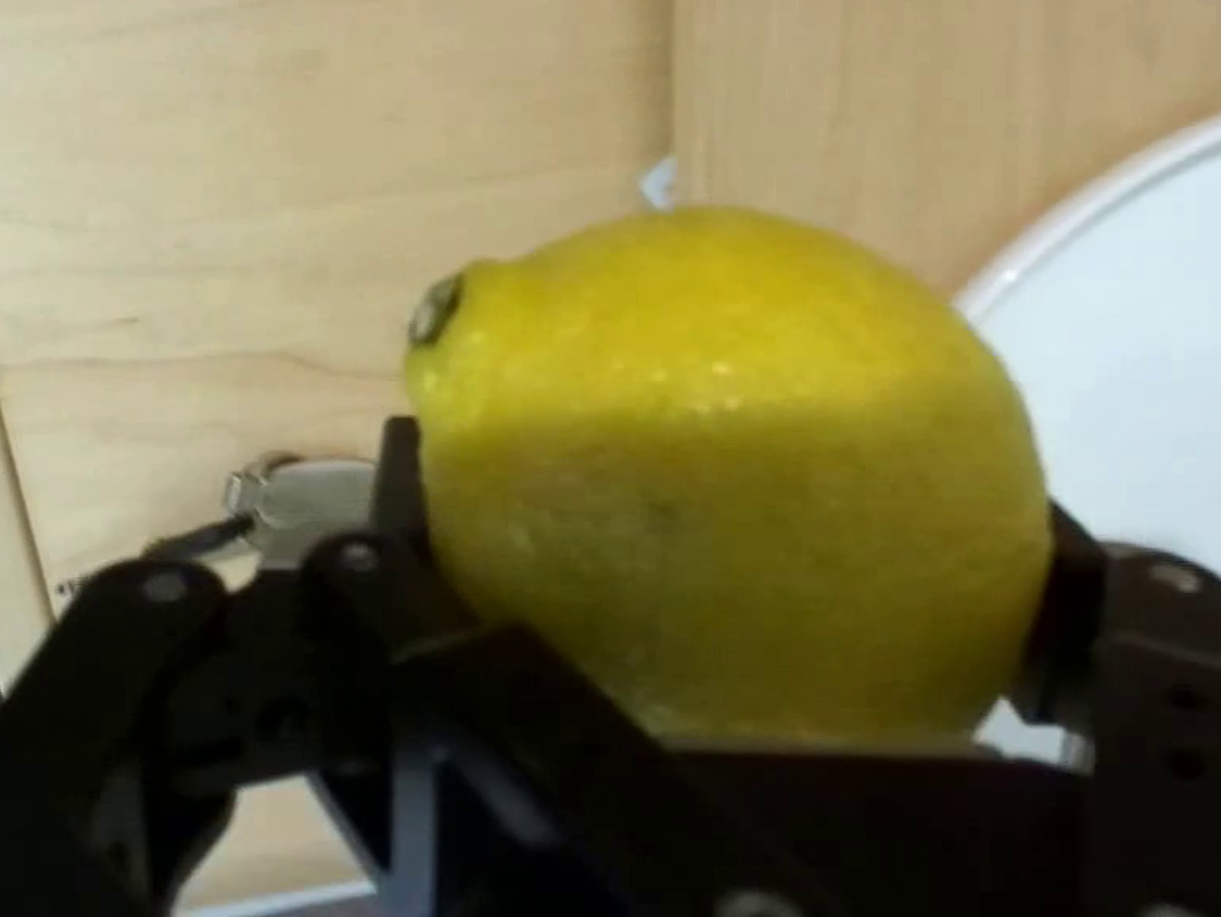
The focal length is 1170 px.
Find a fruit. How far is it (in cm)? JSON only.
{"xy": [722, 472], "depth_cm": 12.1}
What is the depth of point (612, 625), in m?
0.122
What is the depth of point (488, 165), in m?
0.307
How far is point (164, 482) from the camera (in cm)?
33.2
